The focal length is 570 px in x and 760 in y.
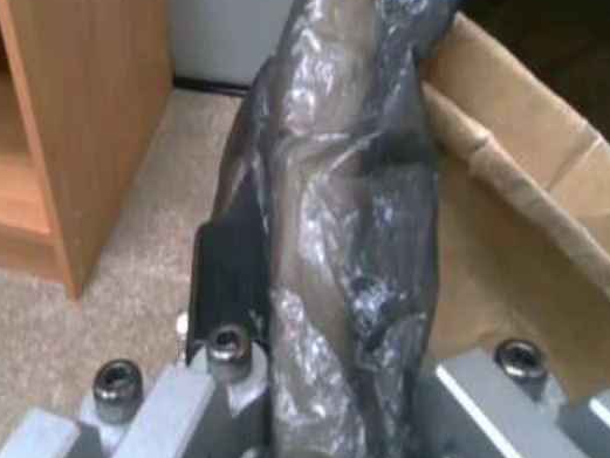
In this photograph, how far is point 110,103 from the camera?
0.55 metres

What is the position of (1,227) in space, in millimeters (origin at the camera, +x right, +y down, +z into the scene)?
(-269, 0, 482)

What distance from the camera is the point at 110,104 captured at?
21.55 inches

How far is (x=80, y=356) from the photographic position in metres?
0.48

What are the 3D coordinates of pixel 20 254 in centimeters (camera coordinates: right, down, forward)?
(-26.8, 1.9, 51.5)

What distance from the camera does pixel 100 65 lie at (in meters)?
0.51

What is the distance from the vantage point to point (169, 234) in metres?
0.57

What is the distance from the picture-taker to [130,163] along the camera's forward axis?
59.5cm

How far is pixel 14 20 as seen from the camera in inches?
14.38

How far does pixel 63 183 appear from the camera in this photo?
47.7cm

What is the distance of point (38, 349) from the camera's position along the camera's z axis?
0.48m

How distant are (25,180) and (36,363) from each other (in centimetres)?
13.0

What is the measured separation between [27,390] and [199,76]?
1.098ft

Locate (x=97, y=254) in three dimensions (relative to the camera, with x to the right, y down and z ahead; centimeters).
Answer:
(-20.3, 1.9, 54.4)
